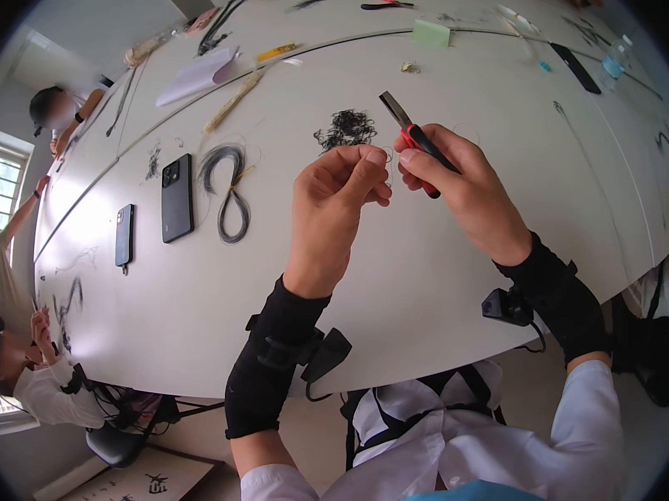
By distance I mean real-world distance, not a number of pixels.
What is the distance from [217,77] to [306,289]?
497mm

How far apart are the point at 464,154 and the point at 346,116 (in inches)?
9.28

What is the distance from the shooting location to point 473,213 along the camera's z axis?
6.67 inches

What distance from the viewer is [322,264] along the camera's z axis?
0.200 metres

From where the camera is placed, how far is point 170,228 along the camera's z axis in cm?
38.4

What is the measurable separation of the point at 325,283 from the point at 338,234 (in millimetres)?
46

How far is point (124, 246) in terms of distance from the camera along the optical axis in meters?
0.408

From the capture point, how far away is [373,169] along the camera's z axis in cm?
20.3

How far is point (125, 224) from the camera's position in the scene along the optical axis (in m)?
0.416

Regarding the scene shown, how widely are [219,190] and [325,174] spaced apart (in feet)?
0.804

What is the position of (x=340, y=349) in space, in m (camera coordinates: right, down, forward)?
(0.007, 0.100, 0.245)

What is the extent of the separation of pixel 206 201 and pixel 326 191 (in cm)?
27.3

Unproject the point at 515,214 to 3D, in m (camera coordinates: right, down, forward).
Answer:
(0.148, -0.031, 0.171)

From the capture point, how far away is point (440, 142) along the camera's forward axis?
0.199 m

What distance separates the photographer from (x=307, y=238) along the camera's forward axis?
19.8 centimetres

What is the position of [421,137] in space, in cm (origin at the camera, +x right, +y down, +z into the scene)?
(7.2, -9.4, 18.9)

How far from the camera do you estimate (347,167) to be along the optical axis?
0.230 meters
